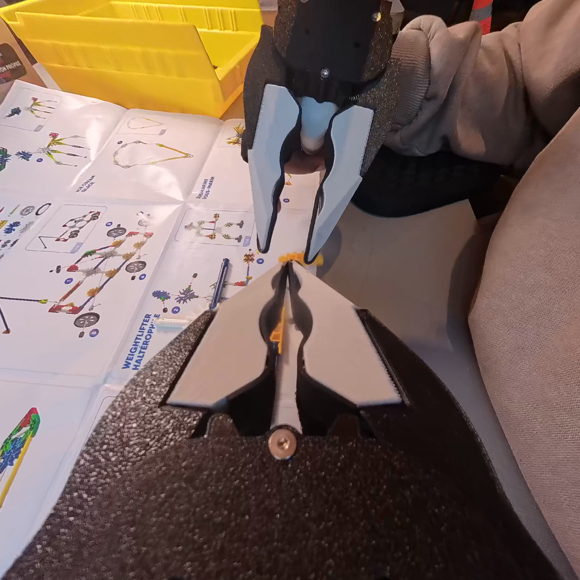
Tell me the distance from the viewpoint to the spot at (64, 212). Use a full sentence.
Along the camera's viewing axis, the spot at (64, 212) is 10.3 in out.
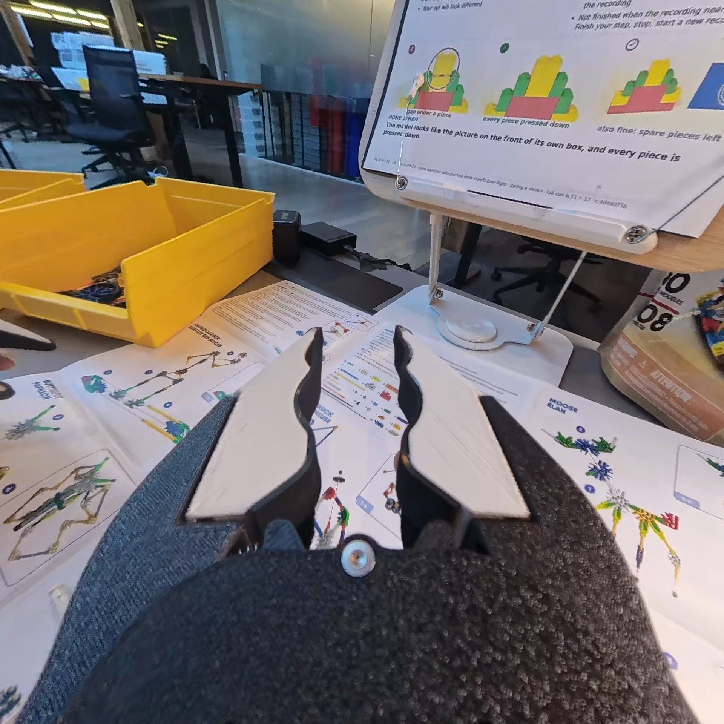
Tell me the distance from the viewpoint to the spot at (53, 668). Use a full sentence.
Along the camera's viewing axis, the spot at (53, 668) is 1.7 in out.
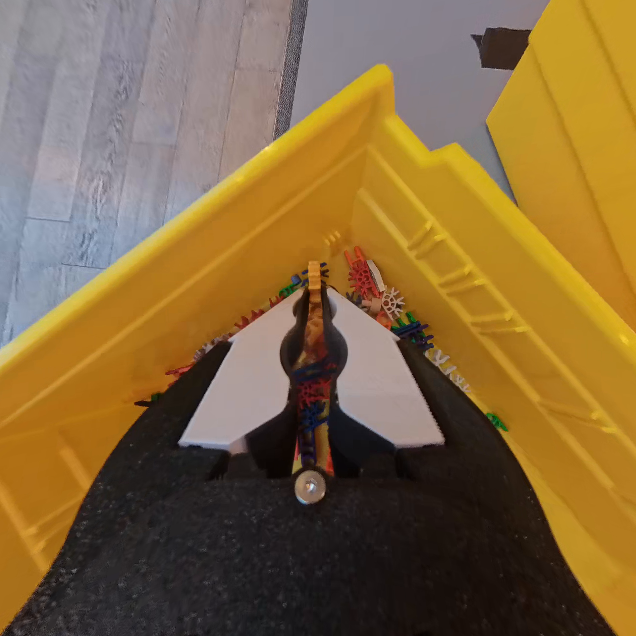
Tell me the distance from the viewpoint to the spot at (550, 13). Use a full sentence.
Along the camera's viewing axis, the spot at (550, 13) is 4.8 in out.
